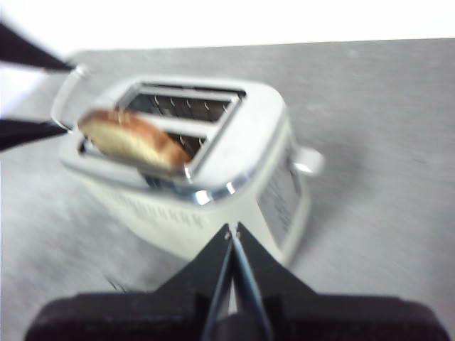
### What's the distance from the claw tips to the bread, in cm?
21.0 cm

### Am I, at my fingertips, closer than 30 cm to the toaster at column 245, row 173?
yes

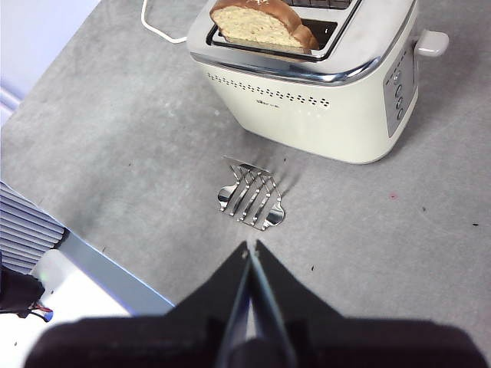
### What's the distance from the claw tips to the bread, in cm?
28.1 cm

### Am I, at my fingertips, closer than 20 cm to the toaster?
no

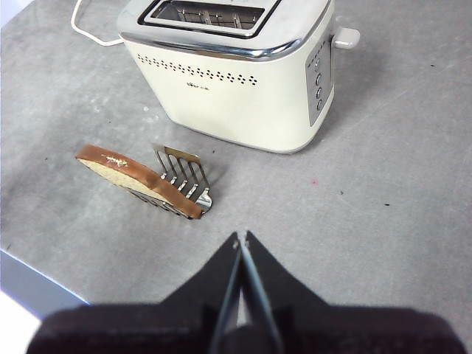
### What's the distance from the claw tips to the toaster, in cm?
26.6 cm

### Am I, at my fingertips, closer than 50 cm to the bread?
yes

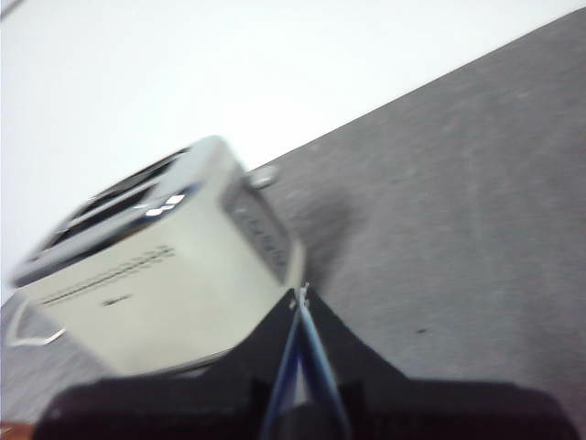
### What's the distance from the claw tips to the toaster, in cm?
25.9 cm

